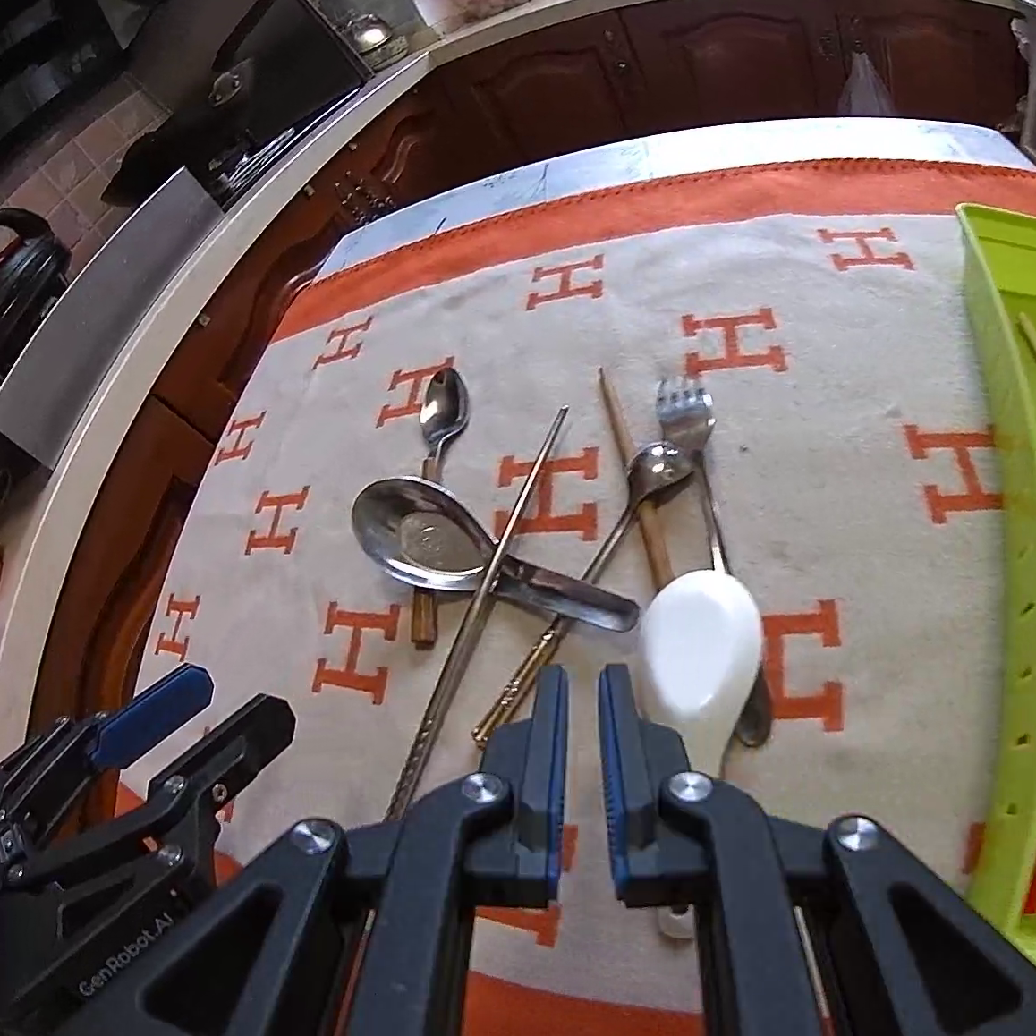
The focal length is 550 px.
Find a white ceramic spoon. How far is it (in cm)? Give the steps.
Pixel: (705, 645)
Edge pixels: (640, 647), (751, 686)
Apparent span = sqrt((751 - 640)^2 + (686 - 647)^2) = 118 px
Physical span ≈ 3.6 cm
Depth = focal length * physical span / apparent span = 550 * 3.6 / 118 = 16.8 cm
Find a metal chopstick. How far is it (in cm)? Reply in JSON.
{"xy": [490, 573], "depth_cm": 20.9}
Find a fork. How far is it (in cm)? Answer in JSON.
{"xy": [691, 409], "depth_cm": 20.2}
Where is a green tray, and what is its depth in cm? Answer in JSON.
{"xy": [1014, 492], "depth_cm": 14.3}
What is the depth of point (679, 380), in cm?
23.0
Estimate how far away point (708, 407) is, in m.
0.198
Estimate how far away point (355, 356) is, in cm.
33.7
